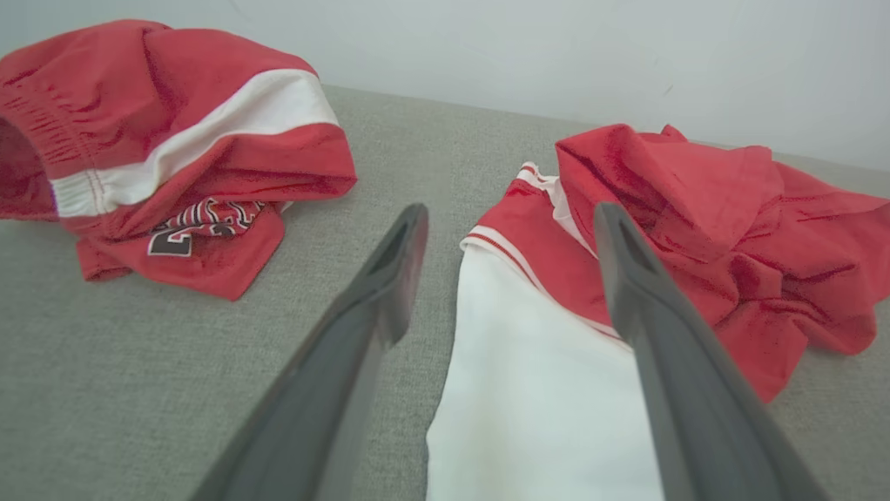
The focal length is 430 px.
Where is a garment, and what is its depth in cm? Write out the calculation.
Location: (144, 133)
Opposite edges: (134, 270), (168, 27)
Apparent span = sqrt((168 - 134)**2 + (270 - 27)**2) = 245 px
True span ~ 11.8 cm
Distance from the camera = focal length * true span / apparent span = 430 * 11.8 / 245 = 20.7 cm
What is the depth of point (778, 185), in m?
0.257
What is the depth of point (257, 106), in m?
0.217
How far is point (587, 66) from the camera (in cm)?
57.3
